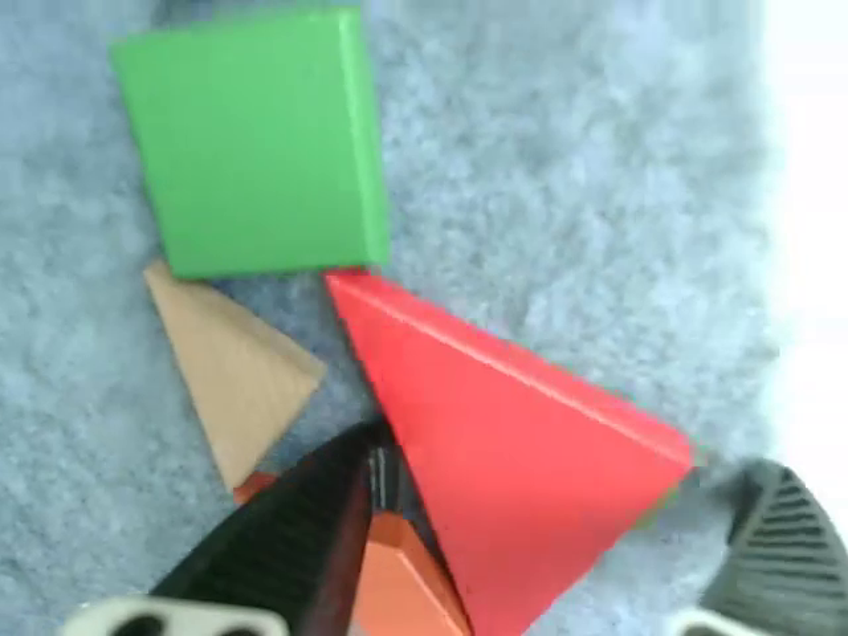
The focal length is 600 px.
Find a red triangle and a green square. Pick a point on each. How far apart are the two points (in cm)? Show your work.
Red triangle: pixel (537, 467), depth ≈ 9.9 cm
Green square: pixel (255, 111), depth ≈ 8.3 cm
Gap in the image plane ≈ 6.7 cm
Depth gap = 9.9 - 8.3 = 1.6 cm
Distance = √(gap in the image plane² + depth gap²) = √(6.7² + 1.6²) = 6.9 cm
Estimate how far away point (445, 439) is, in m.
0.10
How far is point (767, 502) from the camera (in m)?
0.09
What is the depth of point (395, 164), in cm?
9.1
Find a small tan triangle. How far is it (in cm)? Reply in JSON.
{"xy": [248, 374], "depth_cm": 10.2}
